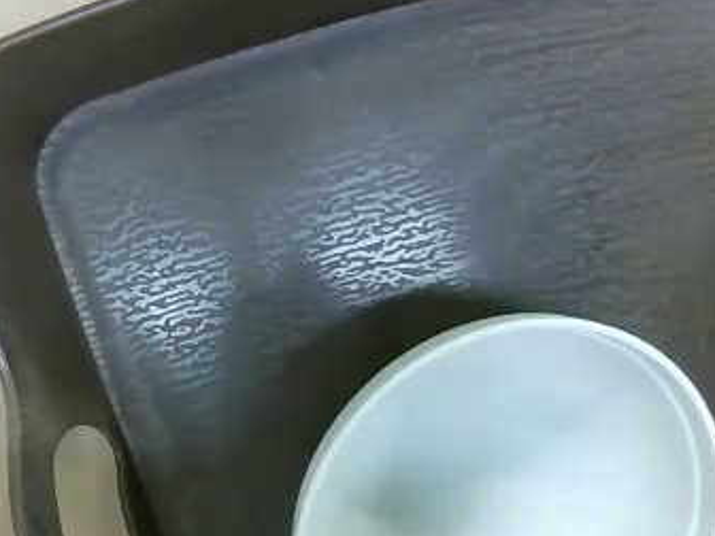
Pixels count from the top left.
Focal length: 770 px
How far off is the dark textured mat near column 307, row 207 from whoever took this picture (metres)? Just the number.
0.208
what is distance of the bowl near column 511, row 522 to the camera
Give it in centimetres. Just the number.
20.4
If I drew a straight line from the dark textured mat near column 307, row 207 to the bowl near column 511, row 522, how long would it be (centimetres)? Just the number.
10.3
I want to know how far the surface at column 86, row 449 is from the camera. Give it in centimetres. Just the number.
19.5
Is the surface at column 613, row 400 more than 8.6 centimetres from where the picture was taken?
Yes.
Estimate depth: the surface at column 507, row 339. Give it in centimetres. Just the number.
19.5
